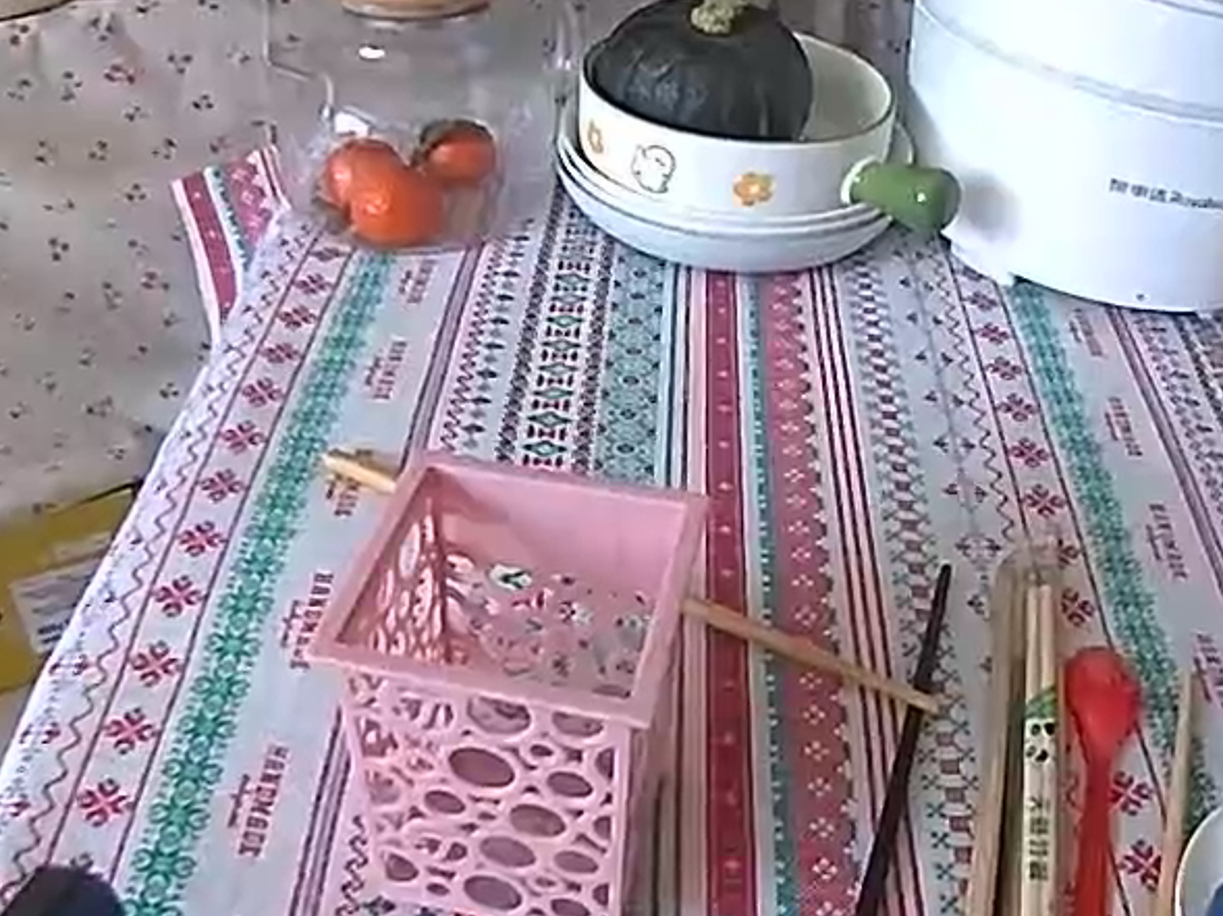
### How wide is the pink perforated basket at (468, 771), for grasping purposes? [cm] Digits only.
8

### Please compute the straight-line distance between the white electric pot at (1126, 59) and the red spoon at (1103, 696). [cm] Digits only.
28

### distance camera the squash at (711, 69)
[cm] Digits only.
55

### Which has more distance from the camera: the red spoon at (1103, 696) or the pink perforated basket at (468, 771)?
red spoon

